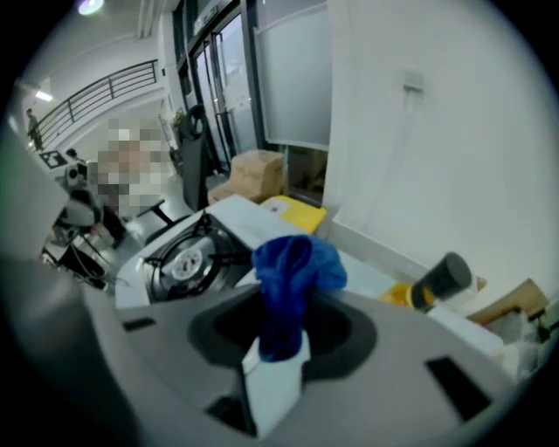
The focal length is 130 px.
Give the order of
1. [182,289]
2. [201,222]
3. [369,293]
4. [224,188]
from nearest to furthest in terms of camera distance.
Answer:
[182,289]
[369,293]
[201,222]
[224,188]

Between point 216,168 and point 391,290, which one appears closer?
point 391,290

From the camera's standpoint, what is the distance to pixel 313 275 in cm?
9.0

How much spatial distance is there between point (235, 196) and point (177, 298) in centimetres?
44.4

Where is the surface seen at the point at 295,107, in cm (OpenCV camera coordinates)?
(10.9, -98.5, 96.0)

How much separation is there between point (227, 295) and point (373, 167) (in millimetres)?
775

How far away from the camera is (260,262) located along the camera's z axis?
0.102 metres

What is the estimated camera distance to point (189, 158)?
0.603 metres

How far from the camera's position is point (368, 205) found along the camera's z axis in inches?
27.87

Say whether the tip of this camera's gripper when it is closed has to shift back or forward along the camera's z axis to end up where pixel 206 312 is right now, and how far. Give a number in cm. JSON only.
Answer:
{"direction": "back", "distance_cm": 5.6}

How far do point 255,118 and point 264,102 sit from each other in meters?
0.193

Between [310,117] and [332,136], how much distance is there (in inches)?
20.21

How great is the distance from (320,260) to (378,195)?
2.473 feet

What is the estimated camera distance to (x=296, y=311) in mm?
89

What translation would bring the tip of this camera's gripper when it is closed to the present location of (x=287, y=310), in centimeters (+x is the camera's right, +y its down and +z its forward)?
(1.0, 1.7, -1.8)

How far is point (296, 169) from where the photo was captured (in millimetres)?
1624

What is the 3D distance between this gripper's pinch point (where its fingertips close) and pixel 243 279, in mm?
107

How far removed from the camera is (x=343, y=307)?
0.202 feet

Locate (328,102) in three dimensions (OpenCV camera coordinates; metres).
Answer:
(0.339, -0.869, 0.763)

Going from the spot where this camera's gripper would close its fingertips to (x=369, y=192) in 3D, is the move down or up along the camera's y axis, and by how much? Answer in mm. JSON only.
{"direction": "up", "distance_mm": 203}

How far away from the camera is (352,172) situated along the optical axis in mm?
671

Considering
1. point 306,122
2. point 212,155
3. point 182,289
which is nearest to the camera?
point 182,289

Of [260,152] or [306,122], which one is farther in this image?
[260,152]

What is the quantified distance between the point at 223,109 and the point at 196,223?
2.052m

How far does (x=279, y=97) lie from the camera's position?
3.197 ft

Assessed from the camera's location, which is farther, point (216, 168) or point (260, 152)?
point (216, 168)

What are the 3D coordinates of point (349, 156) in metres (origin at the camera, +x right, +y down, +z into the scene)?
(0.361, -0.338, 0.632)
